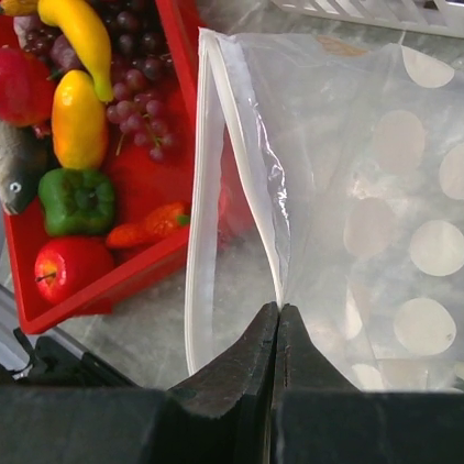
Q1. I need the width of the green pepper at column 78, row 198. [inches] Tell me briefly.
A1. Somewhere near 2.9 inches.

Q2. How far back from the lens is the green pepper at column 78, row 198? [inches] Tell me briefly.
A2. I'd estimate 17.6 inches.

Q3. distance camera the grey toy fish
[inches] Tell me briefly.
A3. That's 17.8 inches.

